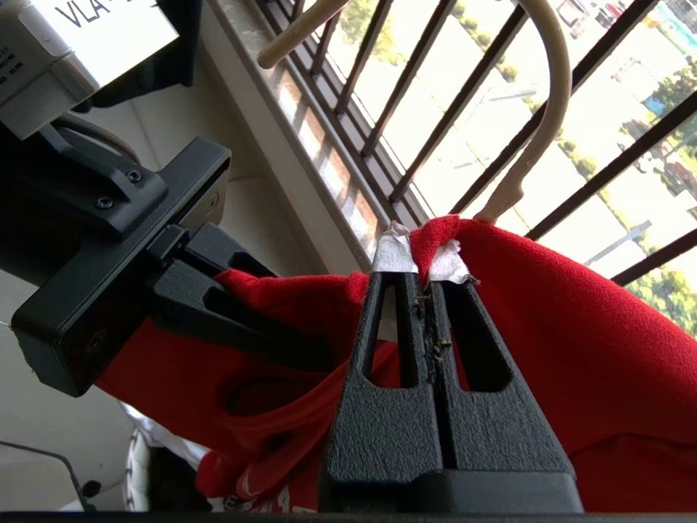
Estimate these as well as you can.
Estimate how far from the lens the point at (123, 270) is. 19.7 cm
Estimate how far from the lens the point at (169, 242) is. 21.3 cm
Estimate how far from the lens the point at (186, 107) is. 135.9 cm
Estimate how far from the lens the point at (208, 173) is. 24.3 cm
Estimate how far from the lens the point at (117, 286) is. 19.7 cm
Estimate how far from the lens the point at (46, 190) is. 21.1 cm
